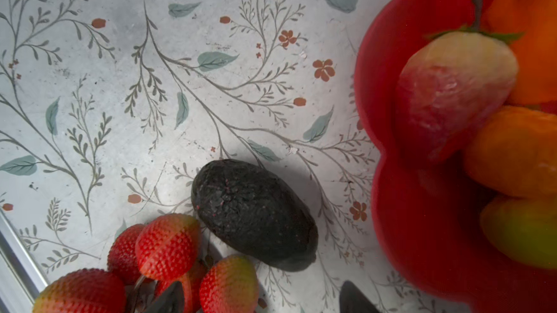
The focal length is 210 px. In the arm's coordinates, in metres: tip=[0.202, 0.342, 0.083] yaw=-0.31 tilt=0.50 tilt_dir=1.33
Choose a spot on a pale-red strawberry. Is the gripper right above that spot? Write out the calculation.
Pale-red strawberry: at (230, 284)
Spot straight below the gripper: (262, 263)
Gap right in the image ≈ -0.019 m
Gap up in the image ≈ -0.009 m
Image right, in the arm's axes = (cos(yaw), sin(yaw)) = (cos(-0.31), sin(-0.31)) = (0.952, -0.305)
Image up, in the arm's axes = (-sin(yaw), cos(yaw)) = (0.305, 0.952)
Move = gap right × image right + gap up × image up = -0.019 × (0.952, -0.305) + (-0.009) × (0.305, 0.952) = (-0.021, -0.003) m
Goal = tip + move = (0.202, 0.342) + (-0.021, -0.003) = (0.181, 0.339) m
Distance to move = √((-0.021)² + (-0.003)²) = 0.021 m
Lined up (within 0.02 m)? 0.021 ≥ 0.02, so no
